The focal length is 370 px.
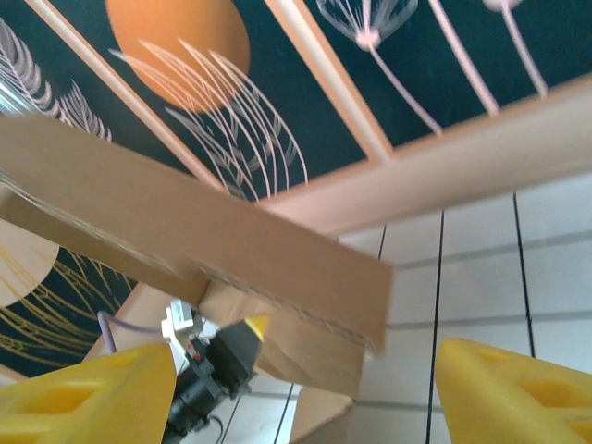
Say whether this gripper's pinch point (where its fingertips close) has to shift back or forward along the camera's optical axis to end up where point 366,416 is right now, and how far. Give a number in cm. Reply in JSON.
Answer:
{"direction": "forward", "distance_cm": 32.6}

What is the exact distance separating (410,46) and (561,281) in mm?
321

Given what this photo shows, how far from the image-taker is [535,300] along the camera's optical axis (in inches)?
15.43

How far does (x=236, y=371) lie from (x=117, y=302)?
1.792ft

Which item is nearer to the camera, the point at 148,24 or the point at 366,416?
the point at 366,416

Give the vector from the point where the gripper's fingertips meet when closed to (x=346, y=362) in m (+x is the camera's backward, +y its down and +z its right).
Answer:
(-0.070, 0.026, 0.021)

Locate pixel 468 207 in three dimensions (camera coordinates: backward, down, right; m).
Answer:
(-0.543, -0.027, 0.258)

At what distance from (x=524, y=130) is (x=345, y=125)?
240mm

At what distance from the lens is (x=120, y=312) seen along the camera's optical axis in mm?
824

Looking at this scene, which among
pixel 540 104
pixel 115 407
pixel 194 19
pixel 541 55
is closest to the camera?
pixel 115 407

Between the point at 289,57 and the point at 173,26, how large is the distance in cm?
17.8

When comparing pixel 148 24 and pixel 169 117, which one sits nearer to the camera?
pixel 148 24

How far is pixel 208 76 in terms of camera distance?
22.41 inches

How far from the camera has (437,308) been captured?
1.509ft

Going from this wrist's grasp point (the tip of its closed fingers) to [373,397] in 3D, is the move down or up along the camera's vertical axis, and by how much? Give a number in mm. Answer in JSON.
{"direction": "down", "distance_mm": 169}

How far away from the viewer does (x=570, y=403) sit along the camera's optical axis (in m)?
0.067

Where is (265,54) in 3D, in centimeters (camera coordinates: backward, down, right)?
(-51.3, -24.2, -4.2)

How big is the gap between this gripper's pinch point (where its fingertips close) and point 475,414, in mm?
40

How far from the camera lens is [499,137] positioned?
492 millimetres

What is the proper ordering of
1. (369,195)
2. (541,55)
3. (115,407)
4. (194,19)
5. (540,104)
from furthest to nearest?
(369,195), (194,19), (540,104), (541,55), (115,407)

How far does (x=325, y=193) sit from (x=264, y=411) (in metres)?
0.372

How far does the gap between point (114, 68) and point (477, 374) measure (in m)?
0.710

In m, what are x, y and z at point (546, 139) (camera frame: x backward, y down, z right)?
(-0.473, -0.113, 0.327)

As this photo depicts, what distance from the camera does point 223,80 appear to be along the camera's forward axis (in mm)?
565

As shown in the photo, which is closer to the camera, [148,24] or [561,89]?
[561,89]

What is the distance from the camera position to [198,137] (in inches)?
26.52

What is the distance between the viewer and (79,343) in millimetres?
748
